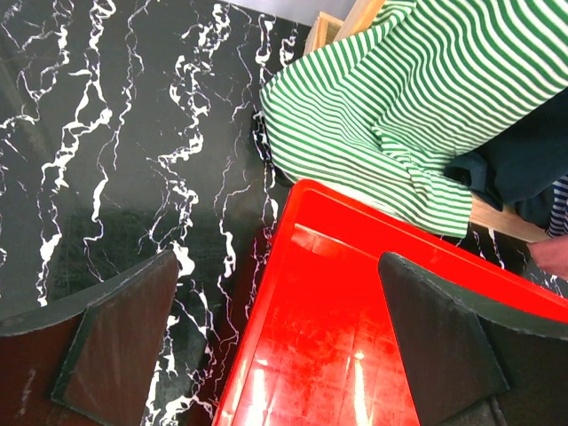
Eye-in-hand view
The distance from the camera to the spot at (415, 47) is 40cm.
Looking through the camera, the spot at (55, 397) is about 7cm away.
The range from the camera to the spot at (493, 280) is 43cm.
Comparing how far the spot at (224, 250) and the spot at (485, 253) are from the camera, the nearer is the spot at (224, 250).
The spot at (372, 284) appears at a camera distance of 44cm.
